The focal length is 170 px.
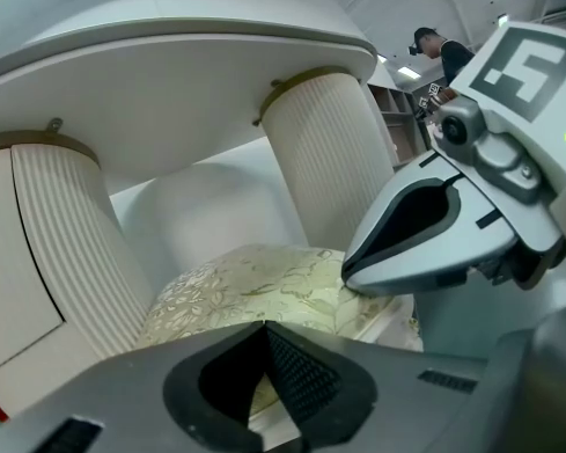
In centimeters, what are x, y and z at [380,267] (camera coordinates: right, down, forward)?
(6.0, 2.4, 9.9)

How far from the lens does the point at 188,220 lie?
598 millimetres

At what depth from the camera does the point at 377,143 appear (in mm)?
373

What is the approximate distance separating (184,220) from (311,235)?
0.461m

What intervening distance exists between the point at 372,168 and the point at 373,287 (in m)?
0.339

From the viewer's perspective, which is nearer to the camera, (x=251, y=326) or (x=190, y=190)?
(x=251, y=326)

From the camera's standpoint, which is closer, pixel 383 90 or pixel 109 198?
pixel 109 198

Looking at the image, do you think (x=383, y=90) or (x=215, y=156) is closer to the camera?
(x=215, y=156)

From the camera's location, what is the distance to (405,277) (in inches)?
3.36

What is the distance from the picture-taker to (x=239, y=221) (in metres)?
0.686

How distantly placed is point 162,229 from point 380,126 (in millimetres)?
1332

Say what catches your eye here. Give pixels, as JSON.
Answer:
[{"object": "stool", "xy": [242, 284]}]

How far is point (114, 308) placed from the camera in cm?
16.1

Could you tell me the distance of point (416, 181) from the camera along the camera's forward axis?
0.107 metres

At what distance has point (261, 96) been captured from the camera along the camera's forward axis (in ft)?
1.171

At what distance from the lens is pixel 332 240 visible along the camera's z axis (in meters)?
0.437

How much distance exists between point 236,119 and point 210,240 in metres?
0.433

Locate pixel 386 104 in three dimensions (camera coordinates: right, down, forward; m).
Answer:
(0.788, -0.913, 1.092)
